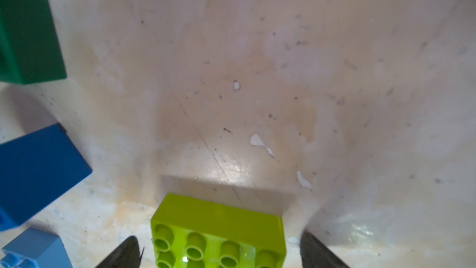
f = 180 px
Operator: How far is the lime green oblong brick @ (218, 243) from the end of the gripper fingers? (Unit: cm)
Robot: Approx. 1.4 cm.
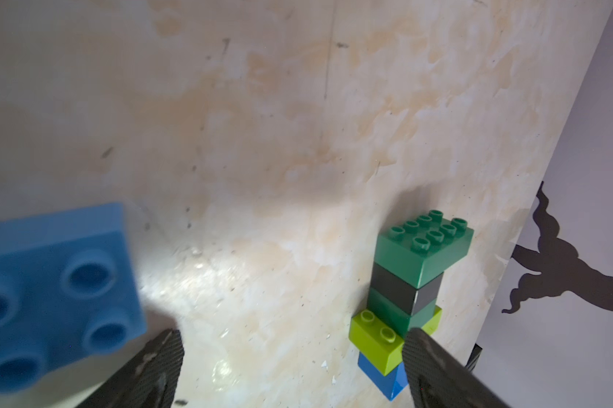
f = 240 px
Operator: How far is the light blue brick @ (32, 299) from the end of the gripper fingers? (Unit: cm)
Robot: Approx. 7.7 cm.
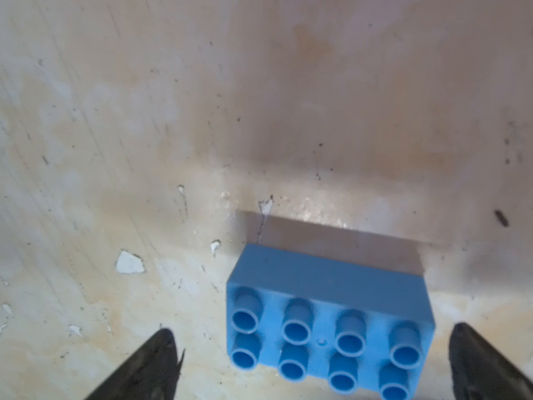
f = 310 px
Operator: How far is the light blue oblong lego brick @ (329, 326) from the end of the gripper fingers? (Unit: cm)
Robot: Approx. 0.7 cm.
